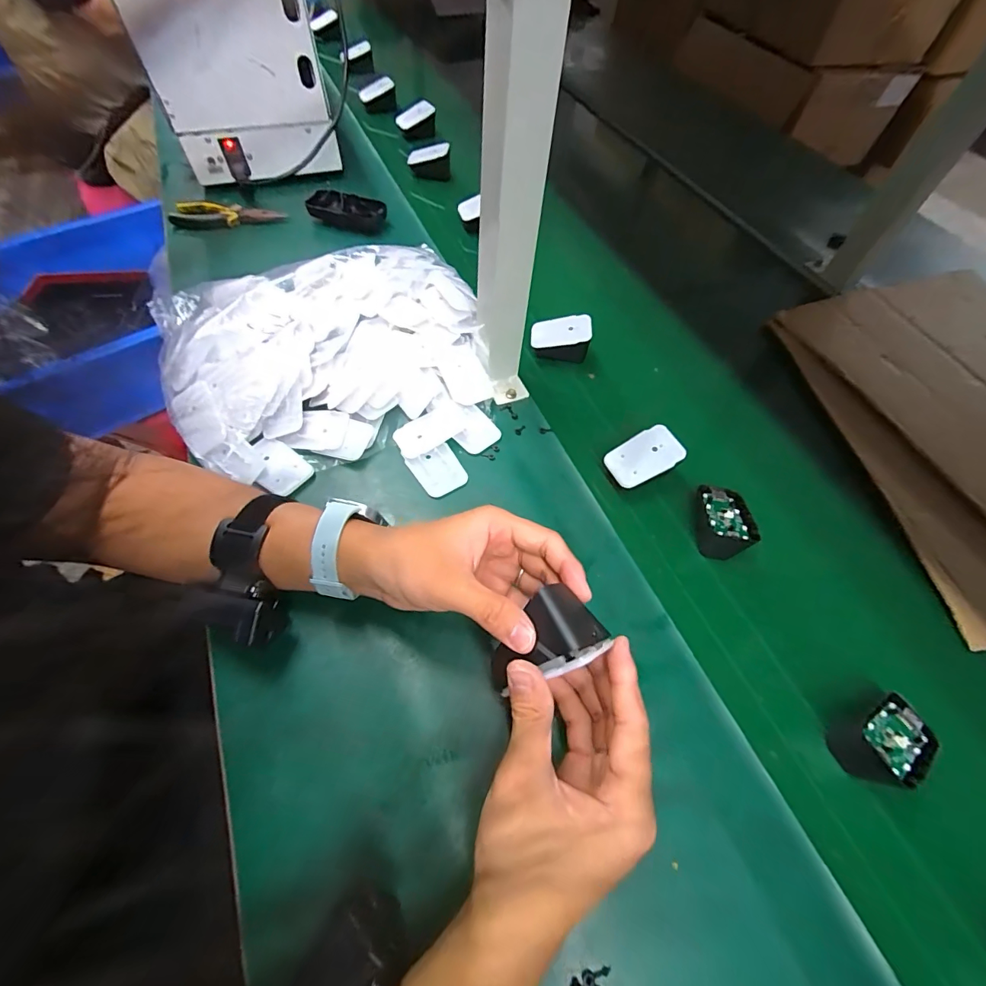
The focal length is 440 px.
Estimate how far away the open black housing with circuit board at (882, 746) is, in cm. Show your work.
Opposite edges: (852, 707), (919, 785)
Actual size across the view ≈ 7.6 cm
Apparent size = sqrt((919 - 852)^2 + (785 - 707)^2) = 103 px
Depth = focal length * actual size / apparent size = 440 * 7.6 / 103 = 32.5 cm
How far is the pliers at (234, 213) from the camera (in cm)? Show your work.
Opposite edges: (168, 216), (287, 216)
Actual size across the view ≈ 17.6 cm
Apparent size = 287 - 168 = 119 px
Depth = focal length * actual size / apparent size = 440 * 17.6 / 119 = 65.1 cm
